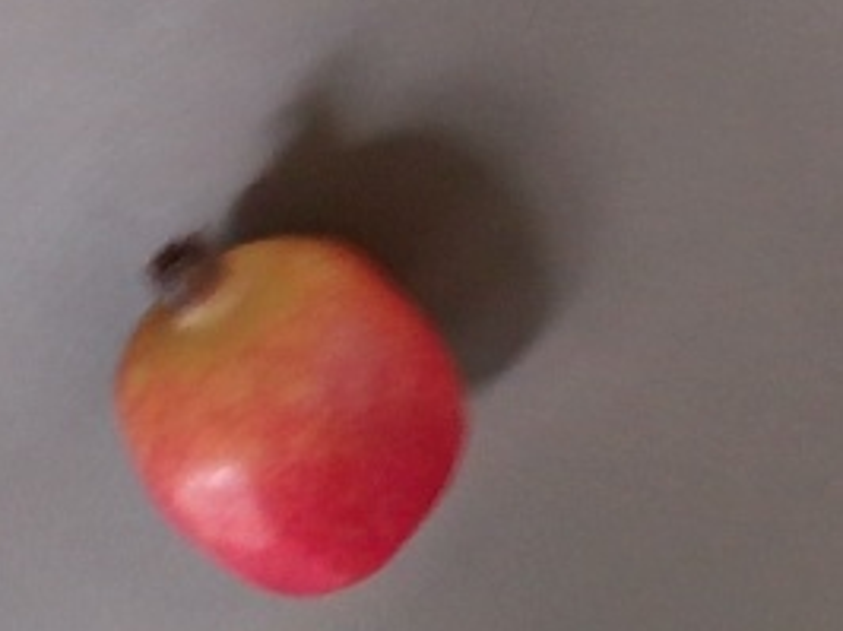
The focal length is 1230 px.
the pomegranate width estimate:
0.078 m.
